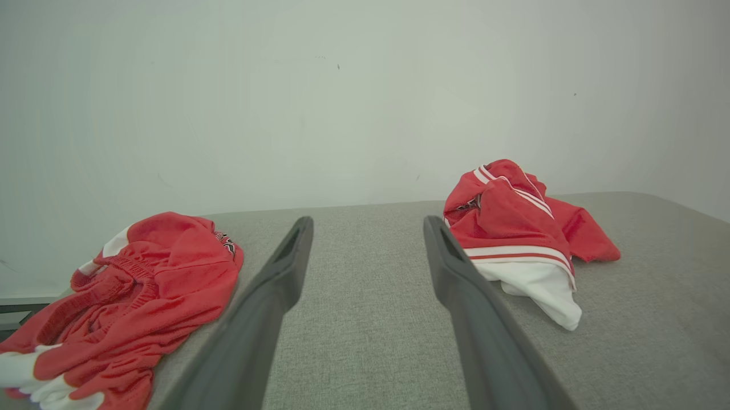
Compute the depth of the spot at (117, 226) in camera coordinates. Tell me briefly.
Around 629 millimeters.

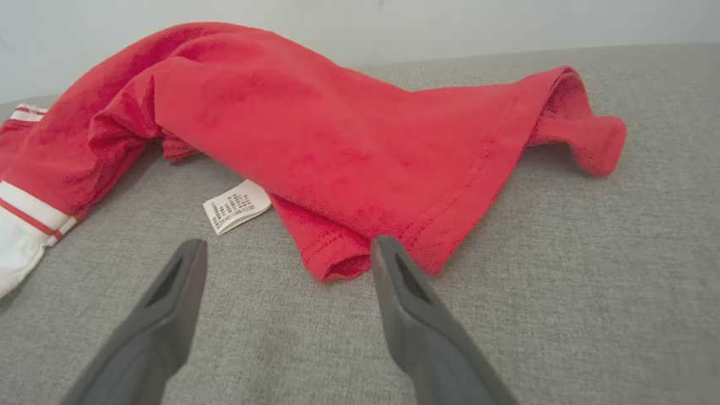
Compute the depth of the spot at (263, 345) in camera coordinates. Tell me briefly.
Around 154 millimeters.

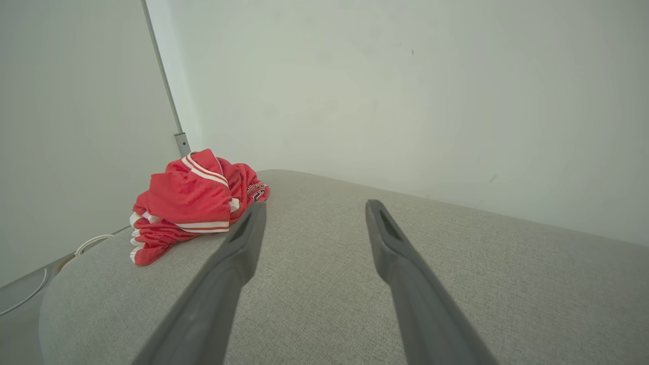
Compute the depth of the spot at (160, 196) in camera coordinates. Tell me briefly.
Around 338 millimeters.

